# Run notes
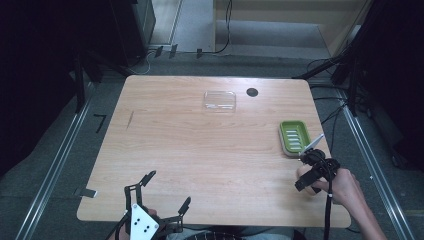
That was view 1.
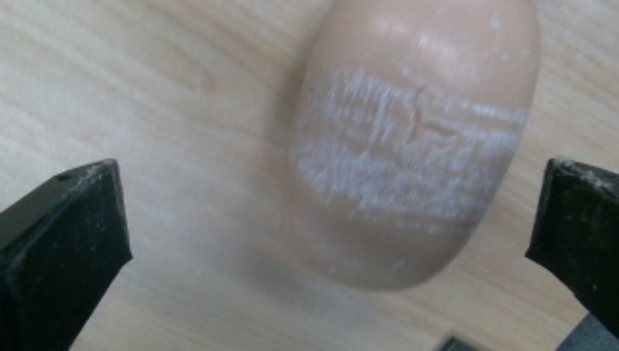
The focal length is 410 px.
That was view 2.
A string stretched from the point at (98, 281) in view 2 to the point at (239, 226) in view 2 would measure 2 in.
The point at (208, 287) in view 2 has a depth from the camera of 6 in.
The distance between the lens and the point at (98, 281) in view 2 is 3 in.
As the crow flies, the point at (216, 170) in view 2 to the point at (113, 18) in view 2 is 2 in.
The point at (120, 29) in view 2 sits 4 in from the camera.
